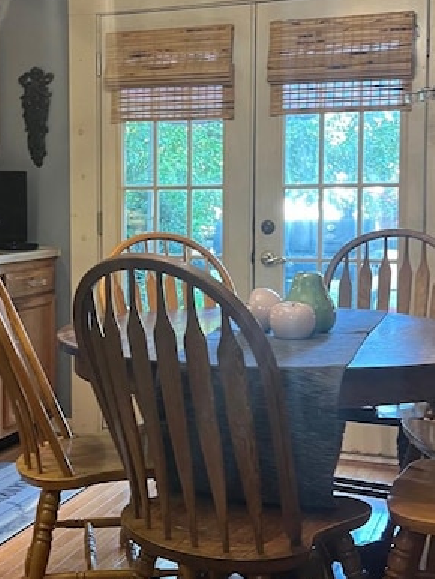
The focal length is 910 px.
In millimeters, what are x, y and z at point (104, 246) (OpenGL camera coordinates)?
(-573, 216, -4573)

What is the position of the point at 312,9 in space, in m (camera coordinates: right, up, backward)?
(0.43, 1.27, -4.16)

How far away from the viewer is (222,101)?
4.31 meters

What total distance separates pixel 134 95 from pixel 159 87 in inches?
5.5

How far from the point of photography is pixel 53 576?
2391 millimetres

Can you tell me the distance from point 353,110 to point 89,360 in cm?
261

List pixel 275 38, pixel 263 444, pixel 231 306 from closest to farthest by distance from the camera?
pixel 231 306
pixel 263 444
pixel 275 38

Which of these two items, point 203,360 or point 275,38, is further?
point 275,38

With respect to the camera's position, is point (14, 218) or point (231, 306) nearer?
point (231, 306)

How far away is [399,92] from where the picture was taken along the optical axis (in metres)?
4.06

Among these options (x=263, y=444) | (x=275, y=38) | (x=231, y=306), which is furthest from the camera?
(x=275, y=38)

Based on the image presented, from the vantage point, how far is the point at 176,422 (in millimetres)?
1770

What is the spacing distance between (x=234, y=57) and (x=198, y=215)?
0.76m

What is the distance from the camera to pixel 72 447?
2.55m

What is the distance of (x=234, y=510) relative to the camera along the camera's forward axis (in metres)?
2.02

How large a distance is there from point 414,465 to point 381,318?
20.5 inches

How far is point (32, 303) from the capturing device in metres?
4.38

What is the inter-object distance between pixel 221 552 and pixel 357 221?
2595mm

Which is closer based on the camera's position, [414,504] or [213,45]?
[414,504]

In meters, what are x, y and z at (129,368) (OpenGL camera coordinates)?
(-0.20, -0.18, -2.09)

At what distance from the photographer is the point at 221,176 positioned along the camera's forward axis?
4.36 metres

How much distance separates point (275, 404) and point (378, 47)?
2.72 m

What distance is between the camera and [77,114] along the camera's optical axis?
179 inches
